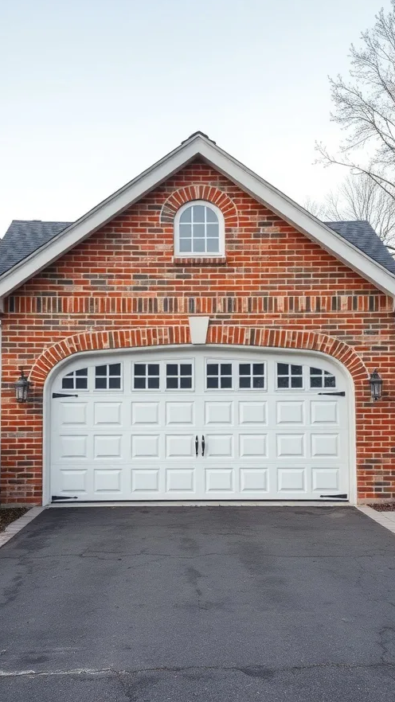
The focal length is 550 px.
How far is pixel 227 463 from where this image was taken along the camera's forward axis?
964cm

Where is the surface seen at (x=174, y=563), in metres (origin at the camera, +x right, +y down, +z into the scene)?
(-0.27, 2.47, 6.45)

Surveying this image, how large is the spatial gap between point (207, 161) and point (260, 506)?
6.00 metres

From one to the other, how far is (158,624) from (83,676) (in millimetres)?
990

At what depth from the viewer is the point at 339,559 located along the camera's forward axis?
21.6 ft

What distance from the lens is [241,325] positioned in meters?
9.55

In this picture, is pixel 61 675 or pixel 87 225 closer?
pixel 61 675

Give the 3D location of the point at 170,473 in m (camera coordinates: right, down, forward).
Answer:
(-0.46, 2.13, 9.64)

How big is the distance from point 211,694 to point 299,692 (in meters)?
0.57

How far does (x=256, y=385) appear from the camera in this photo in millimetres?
9720

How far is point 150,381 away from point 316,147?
16846mm

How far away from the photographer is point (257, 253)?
965 centimetres

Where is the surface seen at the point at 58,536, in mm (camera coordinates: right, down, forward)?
(-1923, 2571, 7663)

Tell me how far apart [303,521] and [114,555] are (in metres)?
3.14

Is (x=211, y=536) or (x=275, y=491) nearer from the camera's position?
(x=211, y=536)

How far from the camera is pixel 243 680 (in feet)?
12.3

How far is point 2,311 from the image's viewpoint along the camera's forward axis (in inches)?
370

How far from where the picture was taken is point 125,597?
537 cm

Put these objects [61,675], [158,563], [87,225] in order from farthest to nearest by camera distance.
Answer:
[87,225], [158,563], [61,675]

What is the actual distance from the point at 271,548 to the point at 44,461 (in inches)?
169

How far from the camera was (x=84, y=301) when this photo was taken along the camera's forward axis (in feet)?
31.3

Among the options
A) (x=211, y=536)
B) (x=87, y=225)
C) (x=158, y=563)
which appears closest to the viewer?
(x=158, y=563)

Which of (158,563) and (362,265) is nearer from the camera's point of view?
(158,563)
